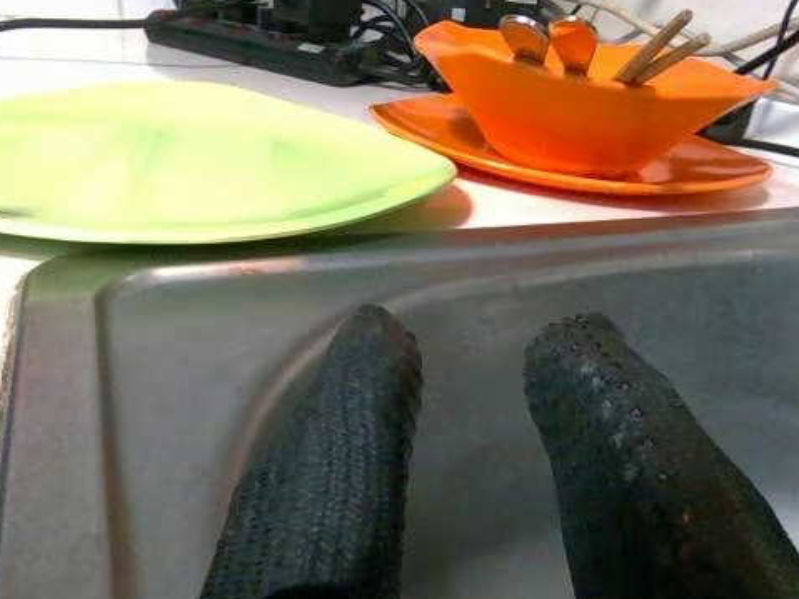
### If this picture were projected onto a translucent screen, which side would the orange bowl at (x=551, y=135) be on for someone watching from behind it: right or left?
Left.

### Should a planner that only sees the left half of the picture be able to grasp the orange bowl at (x=551, y=135)?
No.

